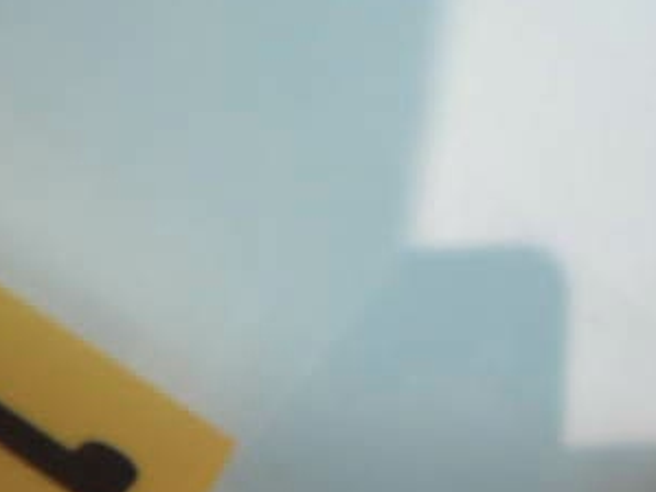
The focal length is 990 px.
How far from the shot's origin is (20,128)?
0.386ft

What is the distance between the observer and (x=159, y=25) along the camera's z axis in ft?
0.38

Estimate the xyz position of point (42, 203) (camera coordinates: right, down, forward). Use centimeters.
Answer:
(-3.4, -0.5, 12.0)

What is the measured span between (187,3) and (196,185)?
0.02 meters

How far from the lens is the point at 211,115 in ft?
0.39

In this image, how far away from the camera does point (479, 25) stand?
120 mm

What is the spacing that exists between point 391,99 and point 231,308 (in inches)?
1.28

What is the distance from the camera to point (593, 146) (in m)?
0.12

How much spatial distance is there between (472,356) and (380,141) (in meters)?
0.03

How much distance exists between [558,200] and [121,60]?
0.06m

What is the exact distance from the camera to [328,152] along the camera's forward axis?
0.399 feet

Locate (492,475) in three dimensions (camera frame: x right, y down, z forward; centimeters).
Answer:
(2.2, 3.1, 13.3)

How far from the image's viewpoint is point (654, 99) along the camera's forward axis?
0.12 metres

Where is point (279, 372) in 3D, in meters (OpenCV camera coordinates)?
(-0.006, 0.016, 0.127)

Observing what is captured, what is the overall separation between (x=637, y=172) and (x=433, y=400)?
39 millimetres

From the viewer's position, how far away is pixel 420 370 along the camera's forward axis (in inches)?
5.07

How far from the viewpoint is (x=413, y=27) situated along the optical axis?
0.12 metres
